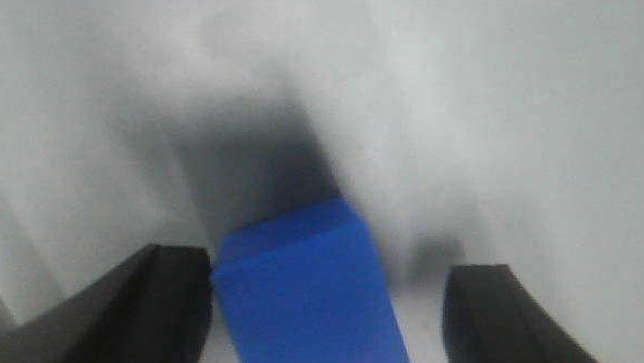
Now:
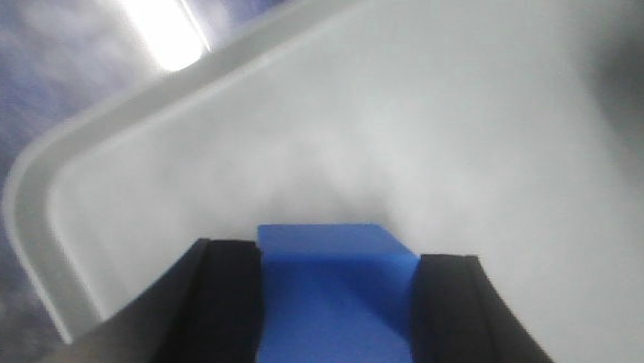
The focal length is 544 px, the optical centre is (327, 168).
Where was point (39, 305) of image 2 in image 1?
out of view
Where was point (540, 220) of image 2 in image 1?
[622, 47]
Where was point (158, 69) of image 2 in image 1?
out of view
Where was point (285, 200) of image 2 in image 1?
out of view
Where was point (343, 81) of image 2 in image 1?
out of view
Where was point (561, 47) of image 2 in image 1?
out of view
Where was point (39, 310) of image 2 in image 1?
out of view
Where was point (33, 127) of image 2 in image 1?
out of view
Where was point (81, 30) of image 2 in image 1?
out of view
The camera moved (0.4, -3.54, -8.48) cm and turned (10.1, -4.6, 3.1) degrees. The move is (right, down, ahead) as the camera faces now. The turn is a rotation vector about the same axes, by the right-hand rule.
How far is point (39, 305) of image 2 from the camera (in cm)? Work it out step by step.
Same point in image 1: out of view, so can't triangulate
Depth by eye ≈ 22.2 cm
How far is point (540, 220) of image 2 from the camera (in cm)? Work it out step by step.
Same point in image 1: (622, 47)
Lens distortion: small
Without the rotation = (622, 47) rotated by (-10.1, 4.6, -3.1) degrees = (668, 124)
Disparity in x = 668 - 540 = 128 px
Pixels from centre = 668 - 327 = 341 px
Depth = (focal length · move right - pixels from centre · move ahead) / disparity = (544 · 0.4 - 341 · (-8.48)) / 128 = (217.6 - (-2891.68)) / 128 = 3109.28 / 128 = 24.3 cm
